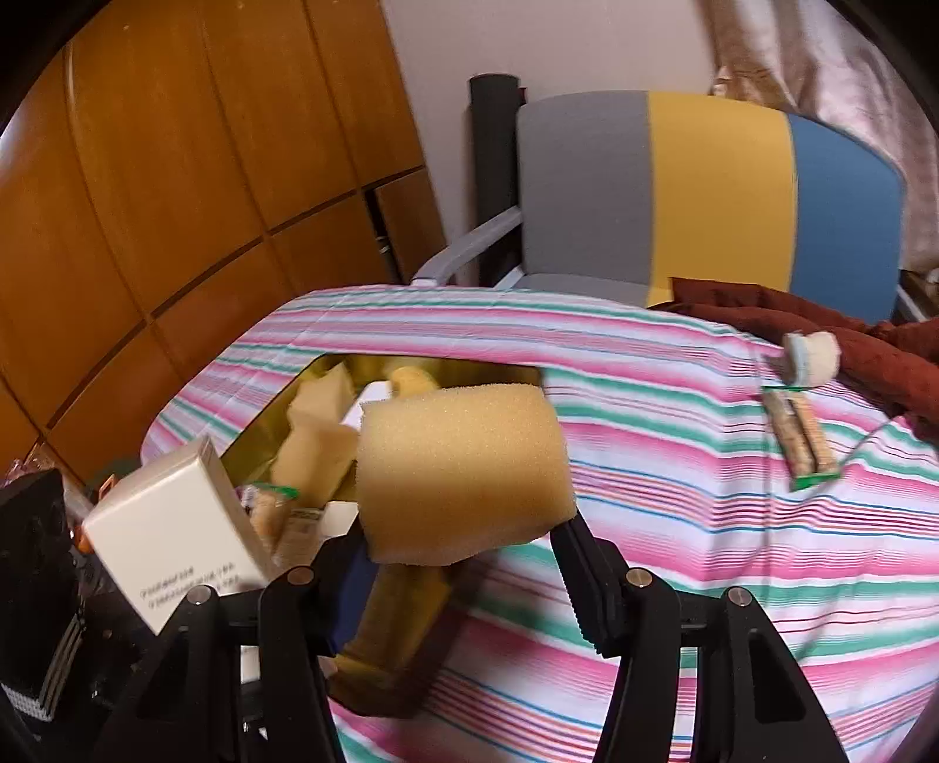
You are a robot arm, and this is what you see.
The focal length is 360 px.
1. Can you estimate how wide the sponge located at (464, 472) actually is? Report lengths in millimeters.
65 mm
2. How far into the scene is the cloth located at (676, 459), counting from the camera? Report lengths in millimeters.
249 mm
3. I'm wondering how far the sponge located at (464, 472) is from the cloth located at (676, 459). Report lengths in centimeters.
22.2 cm
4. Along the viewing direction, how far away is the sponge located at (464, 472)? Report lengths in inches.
4.0 in
